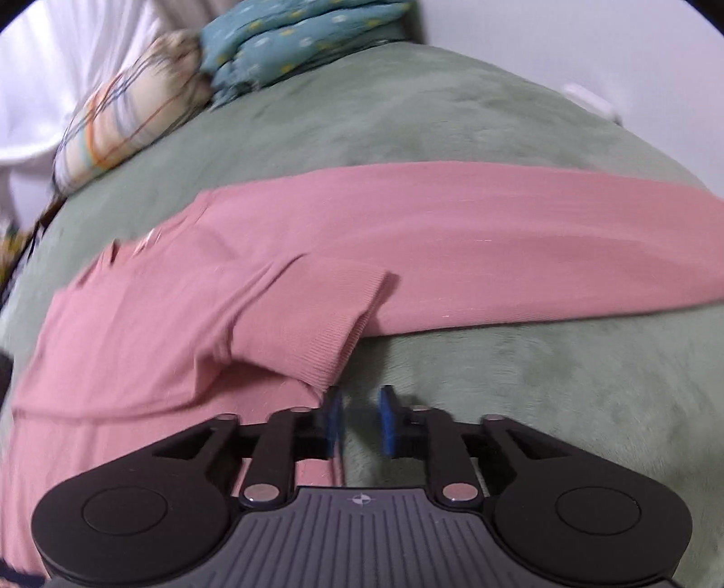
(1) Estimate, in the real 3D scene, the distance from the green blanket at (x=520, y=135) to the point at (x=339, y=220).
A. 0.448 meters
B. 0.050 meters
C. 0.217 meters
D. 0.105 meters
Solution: C
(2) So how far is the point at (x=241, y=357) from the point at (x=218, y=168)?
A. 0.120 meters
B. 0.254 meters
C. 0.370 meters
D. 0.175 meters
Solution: C
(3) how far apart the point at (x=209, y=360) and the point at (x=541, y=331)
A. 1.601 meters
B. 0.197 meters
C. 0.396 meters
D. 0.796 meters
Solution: B
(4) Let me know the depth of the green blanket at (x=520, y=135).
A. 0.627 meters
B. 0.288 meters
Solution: B
